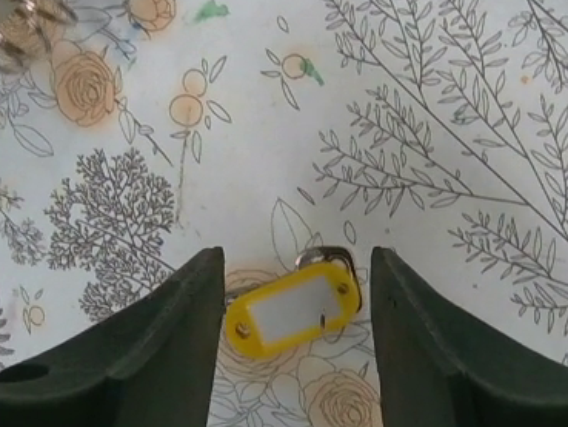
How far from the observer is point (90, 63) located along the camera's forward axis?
0.22m

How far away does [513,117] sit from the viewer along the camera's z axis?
17.7cm

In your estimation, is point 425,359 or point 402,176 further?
point 402,176

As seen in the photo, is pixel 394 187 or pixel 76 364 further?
pixel 394 187

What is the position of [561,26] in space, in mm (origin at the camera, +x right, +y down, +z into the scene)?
(81, -54, 170)

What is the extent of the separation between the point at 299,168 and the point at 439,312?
10.6 centimetres

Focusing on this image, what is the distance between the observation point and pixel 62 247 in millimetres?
233

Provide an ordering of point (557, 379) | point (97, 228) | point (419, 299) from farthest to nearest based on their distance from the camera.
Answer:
point (97, 228) > point (419, 299) > point (557, 379)

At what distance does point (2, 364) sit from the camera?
24.7 cm

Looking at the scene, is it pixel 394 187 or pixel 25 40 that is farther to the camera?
pixel 25 40

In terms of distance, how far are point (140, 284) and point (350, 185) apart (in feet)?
0.28

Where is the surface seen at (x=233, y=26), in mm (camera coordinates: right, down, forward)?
(-17, -63, 202)

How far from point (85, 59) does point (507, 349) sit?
188mm

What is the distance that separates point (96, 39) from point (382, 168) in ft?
0.38

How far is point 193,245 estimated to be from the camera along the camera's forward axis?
0.21 meters

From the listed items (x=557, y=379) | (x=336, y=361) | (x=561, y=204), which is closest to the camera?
(x=557, y=379)

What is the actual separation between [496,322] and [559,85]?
0.07 meters

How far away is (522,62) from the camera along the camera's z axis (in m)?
0.17

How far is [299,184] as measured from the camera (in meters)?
0.20

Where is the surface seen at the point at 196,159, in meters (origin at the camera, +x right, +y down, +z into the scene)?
(-0.030, -0.019, 0.211)

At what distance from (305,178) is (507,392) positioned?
0.457ft

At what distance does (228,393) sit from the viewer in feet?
0.71

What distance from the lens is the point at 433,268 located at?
0.19m
